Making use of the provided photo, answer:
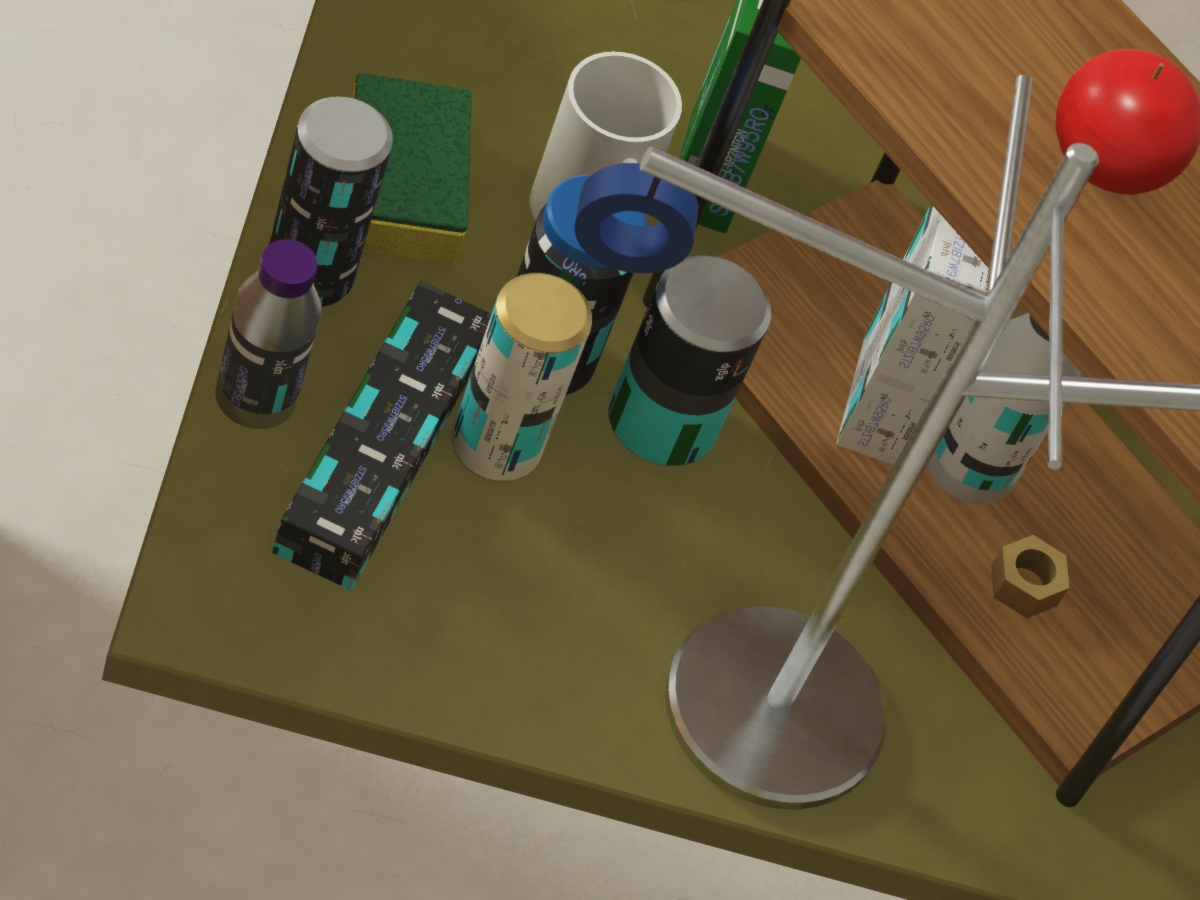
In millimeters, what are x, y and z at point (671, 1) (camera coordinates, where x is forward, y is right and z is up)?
(2031, 46, 290)

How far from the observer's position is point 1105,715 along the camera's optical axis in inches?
69.67

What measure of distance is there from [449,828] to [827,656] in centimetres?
98.8

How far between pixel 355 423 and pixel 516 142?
0.894 ft

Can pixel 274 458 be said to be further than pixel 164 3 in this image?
No

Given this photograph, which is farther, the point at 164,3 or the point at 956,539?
the point at 164,3

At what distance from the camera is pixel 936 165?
163.0cm

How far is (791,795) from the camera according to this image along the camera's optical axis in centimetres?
169.6

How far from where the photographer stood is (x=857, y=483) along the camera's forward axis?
5.977 ft

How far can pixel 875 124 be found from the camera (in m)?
1.648

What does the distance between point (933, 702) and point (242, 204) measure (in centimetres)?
140.5

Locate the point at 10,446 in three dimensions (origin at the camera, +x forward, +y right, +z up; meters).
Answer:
(2.798, -0.525, 0.003)

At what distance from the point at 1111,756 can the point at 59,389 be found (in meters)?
1.391

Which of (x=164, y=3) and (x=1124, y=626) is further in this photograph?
(x=164, y=3)

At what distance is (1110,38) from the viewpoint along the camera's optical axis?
1714mm

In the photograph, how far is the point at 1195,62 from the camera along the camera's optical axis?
343.3 centimetres

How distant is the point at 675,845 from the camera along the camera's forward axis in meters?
2.726
